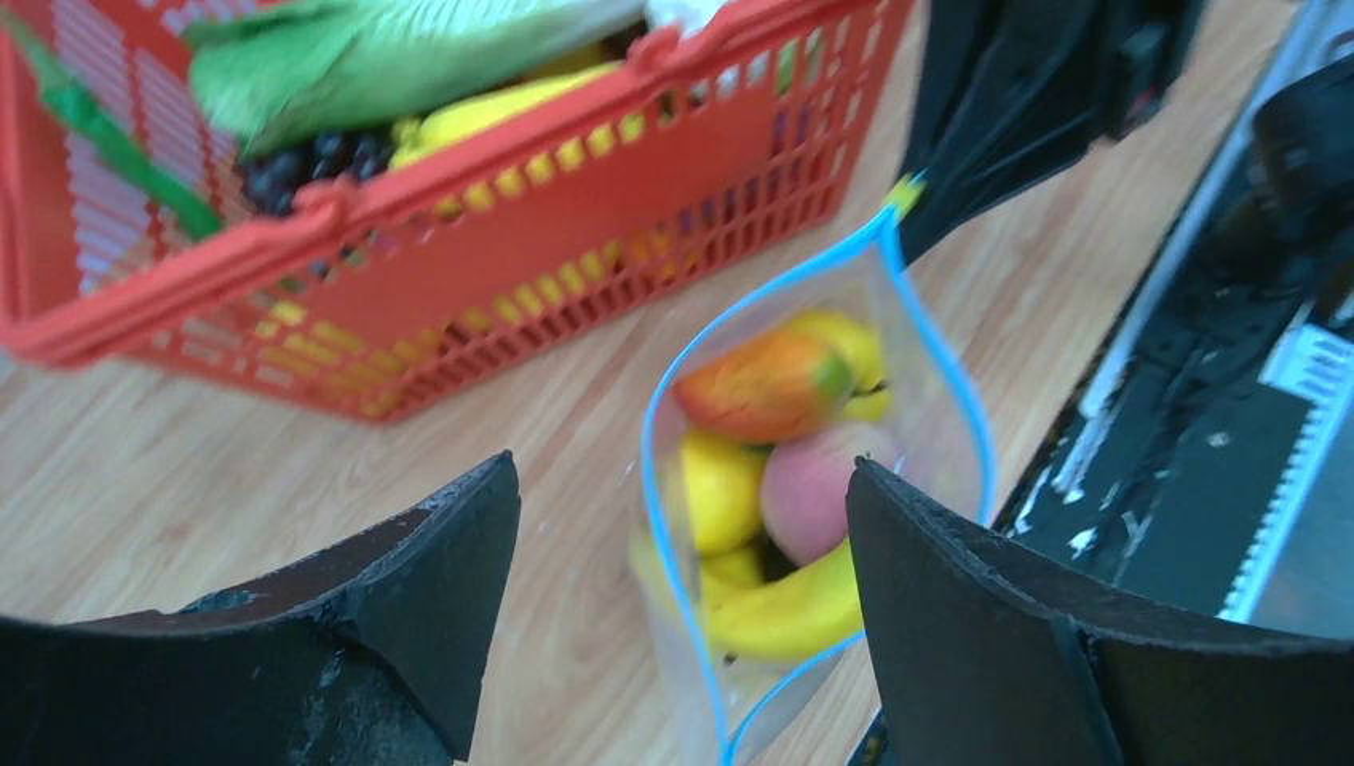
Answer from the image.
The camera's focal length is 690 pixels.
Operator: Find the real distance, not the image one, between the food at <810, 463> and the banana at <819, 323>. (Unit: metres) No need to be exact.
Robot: roughly 0.06 m
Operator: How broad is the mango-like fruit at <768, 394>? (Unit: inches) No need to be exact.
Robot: roughly 2 in
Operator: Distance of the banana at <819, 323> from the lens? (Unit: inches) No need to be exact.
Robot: roughly 11 in
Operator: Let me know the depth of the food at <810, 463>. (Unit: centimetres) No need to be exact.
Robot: roughly 31 cm
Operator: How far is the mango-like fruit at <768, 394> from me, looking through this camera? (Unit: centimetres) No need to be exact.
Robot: roughly 29 cm
